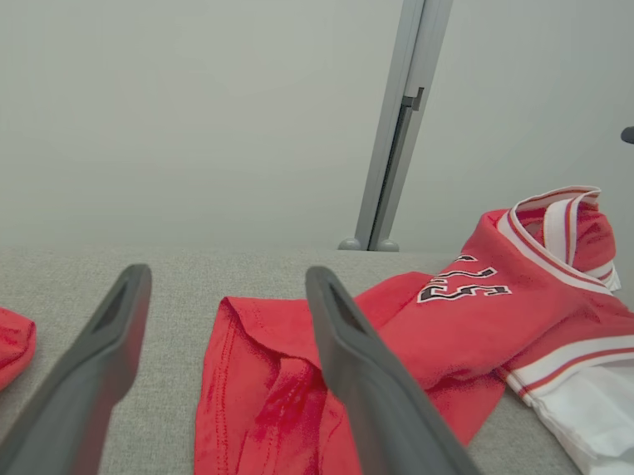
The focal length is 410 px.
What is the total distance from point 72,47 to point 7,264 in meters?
0.374

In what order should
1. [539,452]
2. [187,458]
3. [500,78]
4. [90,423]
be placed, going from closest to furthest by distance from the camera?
[90,423]
[187,458]
[539,452]
[500,78]

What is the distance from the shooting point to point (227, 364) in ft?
0.808

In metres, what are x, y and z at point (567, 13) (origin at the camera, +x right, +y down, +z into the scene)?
(0.360, -0.325, 0.656)

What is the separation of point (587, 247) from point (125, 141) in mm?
597

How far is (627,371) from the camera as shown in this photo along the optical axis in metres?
0.302

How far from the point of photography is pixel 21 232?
63.8 centimetres

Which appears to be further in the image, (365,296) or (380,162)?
(380,162)

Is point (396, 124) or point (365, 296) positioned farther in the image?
point (396, 124)

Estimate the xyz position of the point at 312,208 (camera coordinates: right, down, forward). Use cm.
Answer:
(-0.9, -5.1, 72.3)

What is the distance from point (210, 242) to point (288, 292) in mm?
409

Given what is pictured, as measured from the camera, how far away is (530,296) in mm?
318

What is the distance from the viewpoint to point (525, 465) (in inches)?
8.86

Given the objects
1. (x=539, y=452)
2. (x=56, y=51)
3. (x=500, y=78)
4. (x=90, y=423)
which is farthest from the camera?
(x=500, y=78)

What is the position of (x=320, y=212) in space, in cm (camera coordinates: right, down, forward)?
(0.4, -4.4, 73.1)

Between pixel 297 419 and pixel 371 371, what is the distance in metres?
0.154

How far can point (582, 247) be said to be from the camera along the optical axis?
14.63 inches

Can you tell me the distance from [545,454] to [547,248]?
6.93 inches

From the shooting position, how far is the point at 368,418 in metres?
0.071

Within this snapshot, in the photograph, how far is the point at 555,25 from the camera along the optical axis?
26.02 inches

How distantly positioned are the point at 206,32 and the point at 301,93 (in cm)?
16.4

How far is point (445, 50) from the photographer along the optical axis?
64.9 cm

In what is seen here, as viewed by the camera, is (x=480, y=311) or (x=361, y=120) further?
(x=361, y=120)
